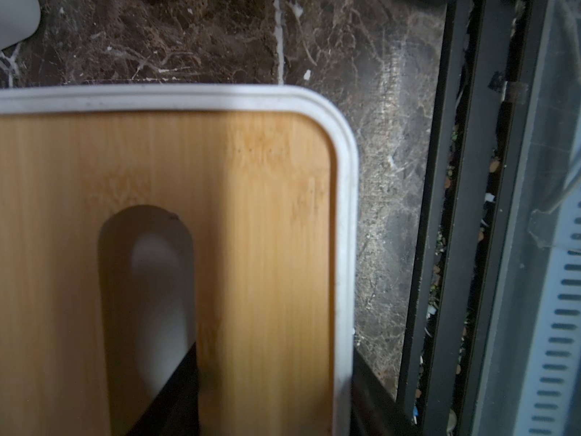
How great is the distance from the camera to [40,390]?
75 mm

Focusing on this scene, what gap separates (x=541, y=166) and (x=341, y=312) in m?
0.21

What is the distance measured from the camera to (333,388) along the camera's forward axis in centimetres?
7.2

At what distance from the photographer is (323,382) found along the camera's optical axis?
73mm

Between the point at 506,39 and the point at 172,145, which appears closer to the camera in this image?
the point at 172,145

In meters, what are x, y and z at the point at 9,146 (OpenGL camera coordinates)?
(-0.078, 0.019, -0.061)

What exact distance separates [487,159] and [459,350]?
0.472 feet

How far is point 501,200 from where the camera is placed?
7.68 inches

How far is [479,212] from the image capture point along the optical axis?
0.20m

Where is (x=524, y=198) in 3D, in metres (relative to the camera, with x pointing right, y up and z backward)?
(0.169, 0.013, -0.192)

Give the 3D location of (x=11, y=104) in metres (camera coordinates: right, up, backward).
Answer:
(-0.073, 0.028, -0.057)

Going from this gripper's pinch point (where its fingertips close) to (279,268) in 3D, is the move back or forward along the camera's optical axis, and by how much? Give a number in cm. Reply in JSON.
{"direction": "back", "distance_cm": 2.5}

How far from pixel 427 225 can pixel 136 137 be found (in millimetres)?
201

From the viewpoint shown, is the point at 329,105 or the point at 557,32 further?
the point at 557,32

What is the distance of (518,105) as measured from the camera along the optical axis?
0.18 m

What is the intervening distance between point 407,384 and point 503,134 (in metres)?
0.20

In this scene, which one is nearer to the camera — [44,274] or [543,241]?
[44,274]

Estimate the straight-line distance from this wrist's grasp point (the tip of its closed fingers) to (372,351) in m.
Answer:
0.15

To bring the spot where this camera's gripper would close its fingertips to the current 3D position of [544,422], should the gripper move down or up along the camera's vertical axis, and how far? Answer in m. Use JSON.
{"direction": "down", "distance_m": 0.108}

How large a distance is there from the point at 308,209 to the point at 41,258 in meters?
0.08

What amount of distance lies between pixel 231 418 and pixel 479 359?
0.23 metres

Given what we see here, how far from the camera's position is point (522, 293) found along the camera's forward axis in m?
0.20

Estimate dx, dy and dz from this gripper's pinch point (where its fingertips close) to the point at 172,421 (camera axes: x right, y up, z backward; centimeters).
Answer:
(-1.7, 0.8, 4.6)

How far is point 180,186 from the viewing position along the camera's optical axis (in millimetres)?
66

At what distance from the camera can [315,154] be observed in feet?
0.21
